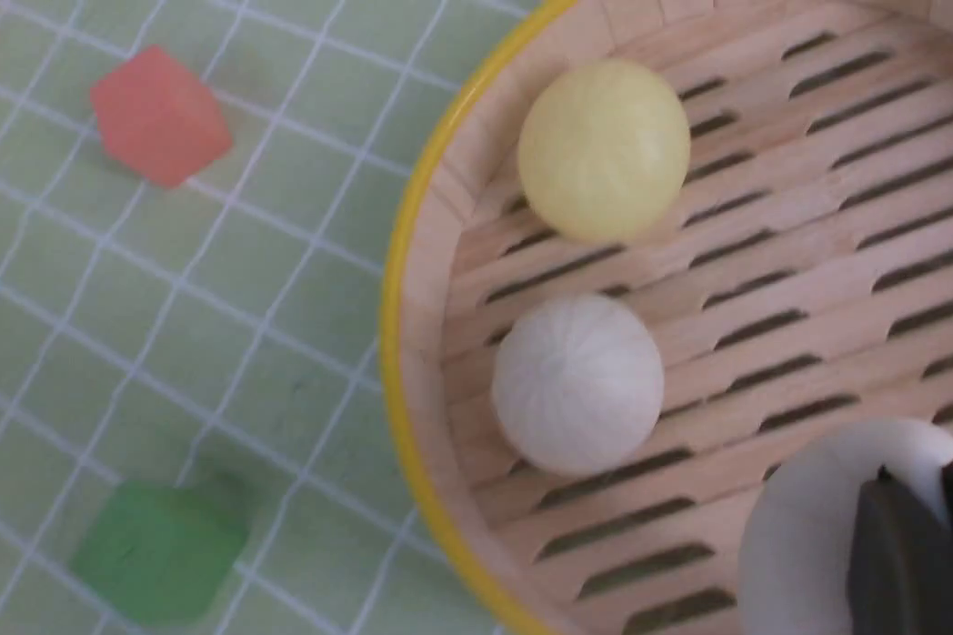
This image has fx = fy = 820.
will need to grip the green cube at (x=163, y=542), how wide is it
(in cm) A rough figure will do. About 6 cm across.
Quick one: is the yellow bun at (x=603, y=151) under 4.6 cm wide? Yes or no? No
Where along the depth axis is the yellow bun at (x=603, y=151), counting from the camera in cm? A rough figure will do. Around 27 cm.
